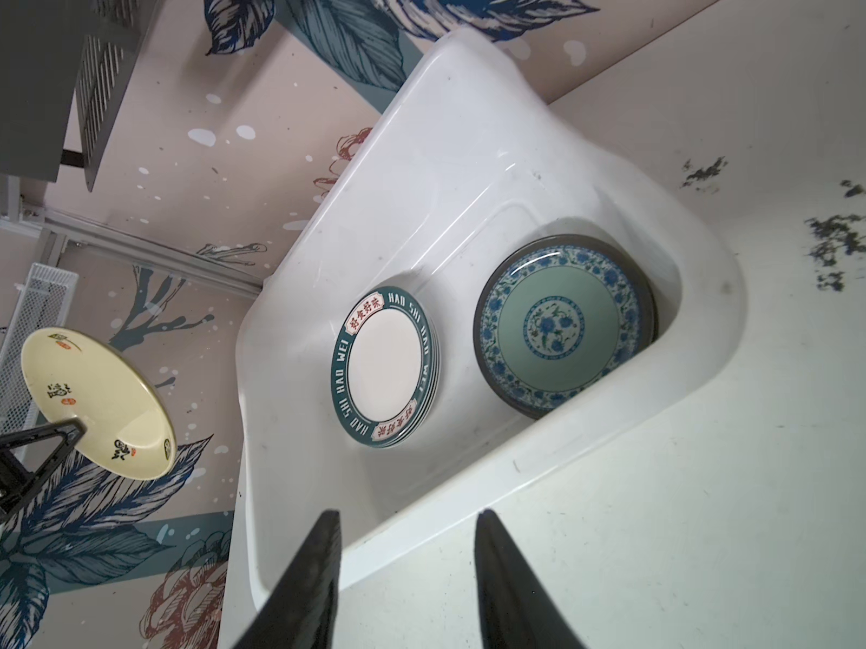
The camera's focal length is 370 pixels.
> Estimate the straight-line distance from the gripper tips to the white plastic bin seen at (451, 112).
~34.6 cm.
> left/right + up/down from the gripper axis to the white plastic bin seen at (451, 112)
Right: 4.6 cm, up: 9.5 cm.
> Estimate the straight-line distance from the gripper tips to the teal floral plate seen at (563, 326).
~26.8 cm.
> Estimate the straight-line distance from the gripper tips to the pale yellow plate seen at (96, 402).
~37.6 cm.
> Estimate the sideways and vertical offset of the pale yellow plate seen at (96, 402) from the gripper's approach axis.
Left: 28.5 cm, down: 12.9 cm.
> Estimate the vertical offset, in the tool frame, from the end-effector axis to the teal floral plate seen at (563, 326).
Down: 6.2 cm.
